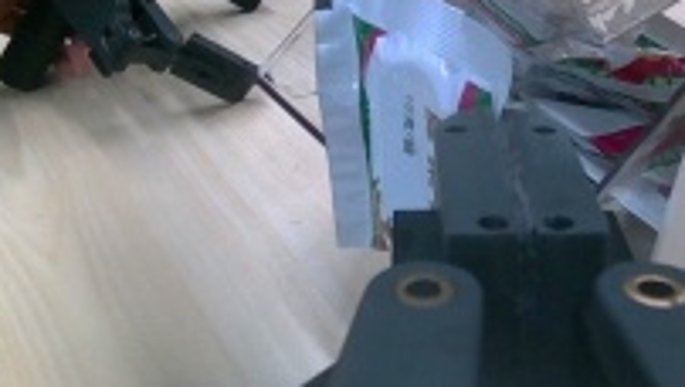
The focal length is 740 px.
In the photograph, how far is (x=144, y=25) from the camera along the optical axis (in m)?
0.352

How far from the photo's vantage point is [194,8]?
1.560ft

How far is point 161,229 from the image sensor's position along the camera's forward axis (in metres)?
0.325

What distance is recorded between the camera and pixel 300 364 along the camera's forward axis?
0.860 ft

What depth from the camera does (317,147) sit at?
0.347 m

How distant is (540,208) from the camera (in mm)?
84

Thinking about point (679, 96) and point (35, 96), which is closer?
point (679, 96)

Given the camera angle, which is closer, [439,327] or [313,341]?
[439,327]

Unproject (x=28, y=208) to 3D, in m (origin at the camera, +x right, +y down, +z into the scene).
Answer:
(-0.140, 0.006, 0.352)

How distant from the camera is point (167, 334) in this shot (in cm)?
28.3

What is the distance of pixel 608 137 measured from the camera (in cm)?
22.8

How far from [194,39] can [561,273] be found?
0.307m

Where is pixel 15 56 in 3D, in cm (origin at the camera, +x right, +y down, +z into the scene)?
(-17.4, -7.5, 41.3)

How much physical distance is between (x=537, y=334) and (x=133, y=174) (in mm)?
299

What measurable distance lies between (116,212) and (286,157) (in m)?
0.077

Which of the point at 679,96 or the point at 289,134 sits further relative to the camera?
the point at 289,134
